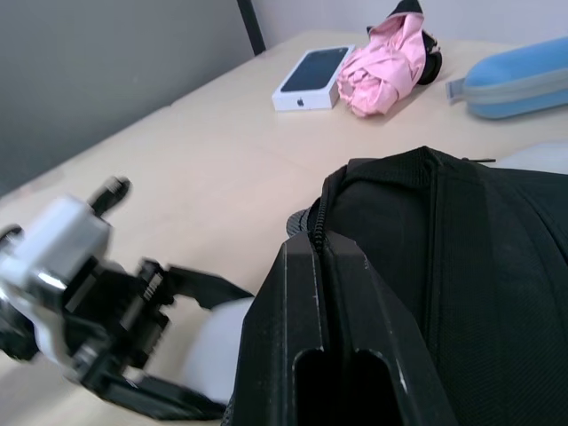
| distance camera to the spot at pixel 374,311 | 2.5 in |
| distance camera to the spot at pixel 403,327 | 2.4 in |
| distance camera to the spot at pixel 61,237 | 6.2 in |
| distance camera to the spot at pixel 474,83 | 14.5 in |
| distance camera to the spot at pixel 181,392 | 6.8 in |
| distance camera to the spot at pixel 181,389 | 6.9 in |
